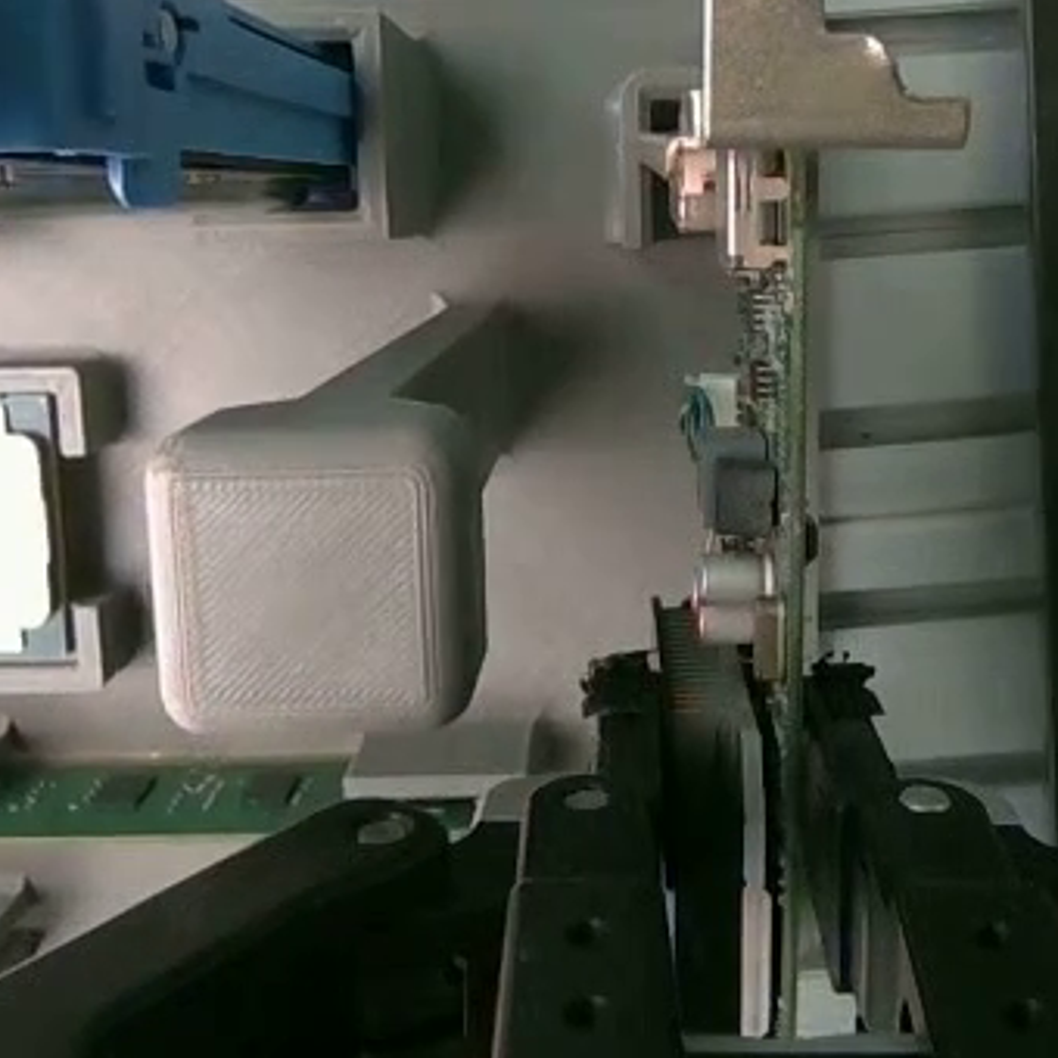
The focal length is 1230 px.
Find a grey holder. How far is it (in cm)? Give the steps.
Pixel: (312, 518)
Opposite edges: (152, 538), (481, 517)
Size in the image = √((481 - 152)² + (538 - 517)²) = 330 px
Physical size ≈ 2.9 cm
Depth = focal length · physical size / size in the image = 1230 · 2.9 / 330 = 10.8 cm
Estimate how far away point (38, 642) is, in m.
0.240
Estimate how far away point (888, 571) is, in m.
0.262
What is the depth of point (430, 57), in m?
0.241
